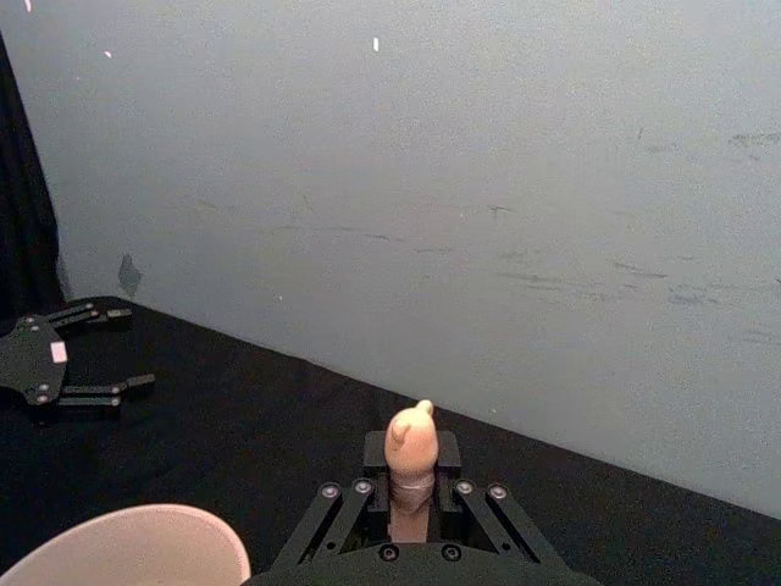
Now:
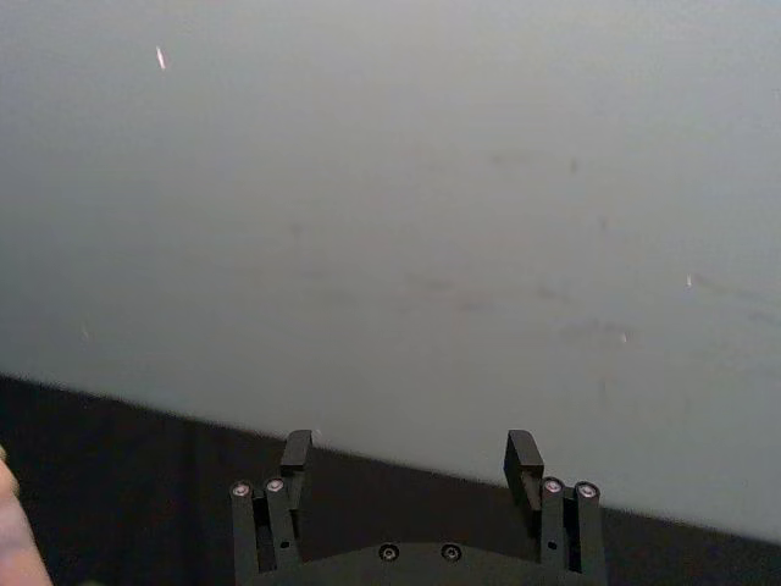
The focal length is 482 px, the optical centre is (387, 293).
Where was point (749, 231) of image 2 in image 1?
out of view
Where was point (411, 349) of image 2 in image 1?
[608, 339]
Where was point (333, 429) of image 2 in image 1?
[511, 410]
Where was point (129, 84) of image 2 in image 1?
[344, 71]
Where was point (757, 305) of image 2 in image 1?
out of view
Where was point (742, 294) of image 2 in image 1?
out of view
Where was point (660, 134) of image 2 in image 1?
out of view
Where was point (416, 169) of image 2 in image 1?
[638, 150]
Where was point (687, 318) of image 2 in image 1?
out of view
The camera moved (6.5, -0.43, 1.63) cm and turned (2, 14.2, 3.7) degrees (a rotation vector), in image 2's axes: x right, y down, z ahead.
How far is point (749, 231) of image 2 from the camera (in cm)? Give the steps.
In image 1: out of view, so can't triangulate
Depth by eye ≈ 33.1 cm
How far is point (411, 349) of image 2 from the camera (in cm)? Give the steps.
In image 1: (608, 339)
Lens distortion: small
Corrected for the turn = (608, 339) rotated by (-2, -14.2, -3.7) degrees = (479, 342)
Shift in x = 479 − 411 = 68 px
Pixels from centre = 479 − 387 = 92 px
Depth = (focal length × move right − pixels from centre × move ahead) ÷ shift = (482 × 6.5 − 92 × 1.63) ÷ 68 = (3133 − 149.96) ÷ 68 = 2983.04 ÷ 68 = 43.9 cm
